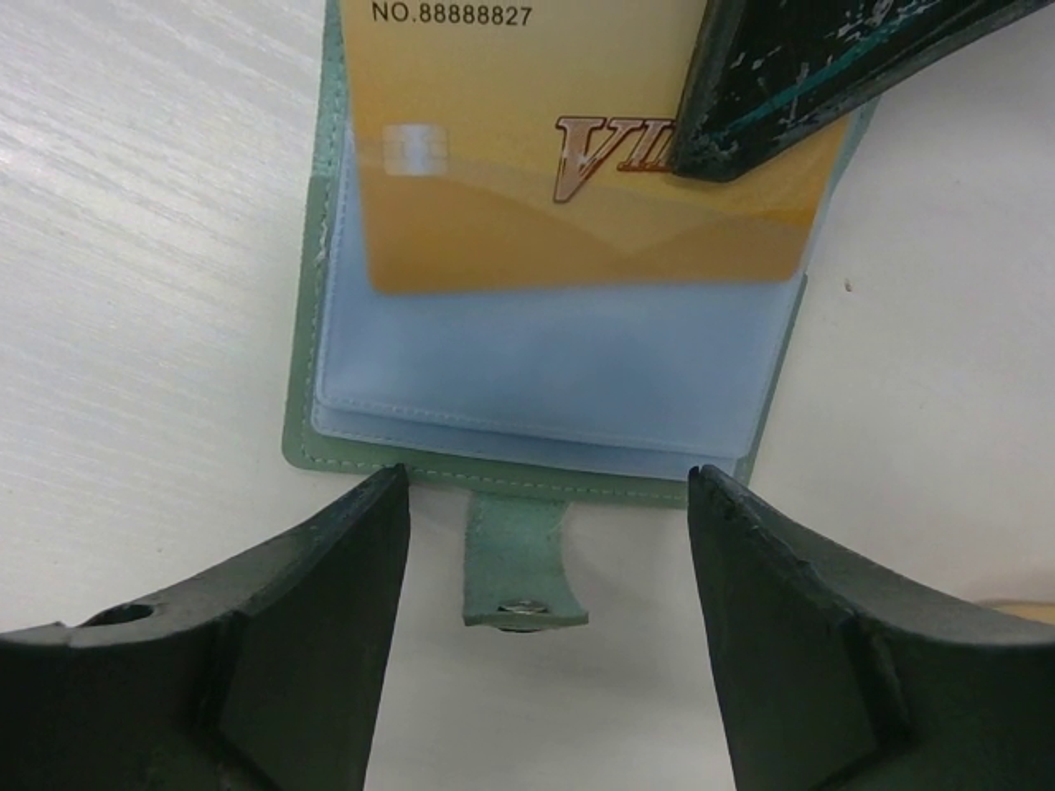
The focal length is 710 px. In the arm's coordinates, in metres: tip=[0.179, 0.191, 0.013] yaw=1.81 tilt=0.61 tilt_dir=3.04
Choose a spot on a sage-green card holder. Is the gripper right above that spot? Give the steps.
Sage-green card holder: at (549, 399)
Spot straight below the gripper: (543, 472)
Offset right in the picture ≈ 0.002 m
Offset up in the picture ≈ 0.017 m
Picture right, in the arm's axes = (cos(yaw), sin(yaw)) = (cos(1.81), sin(1.81)) = (-0.237, 0.972)
Picture up, in the arm's axes = (-sin(yaw), cos(yaw)) = (-0.972, -0.237)
Move = offset right × picture right + offset up × picture up = 0.002 × (-0.237, 0.972) + 0.017 × (-0.972, -0.237) = (-0.017, -0.002) m
Target = tip + move = (0.179, 0.191) + (-0.017, -0.002) = (0.162, 0.189) m
Length of the move = √((-0.017)² + (-0.002)²) = 0.017 m
Lined up (within 0.02 m)? 0.017 < 0.02, so yes
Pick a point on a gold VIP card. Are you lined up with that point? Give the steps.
Gold VIP card: at (515, 98)
Spot straight below the gripper: (543, 472)
Offset right in the picture ≈ -0.006 m
Offset up in the picture ≈ 0.073 m
Picture right, in the arm's axes = (cos(yaw), sin(yaw)) = (cos(1.81), sin(1.81)) = (-0.237, 0.972)
Picture up, in the arm's axes = (-sin(yaw), cos(yaw)) = (-0.972, -0.237)
Move = offset right × picture right + offset up × picture up = -0.006 × (-0.237, 0.972) + 0.073 × (-0.972, -0.237) = (-0.070, -0.023) m
Target = tip + move = (0.179, 0.191) + (-0.070, -0.023) = (0.109, 0.168) m
Length of the move = √((-0.070)² + (-0.023)²) = 0.074 m
Lined up (within 0.02 m)? 0.074 ≥ 0.02, so no
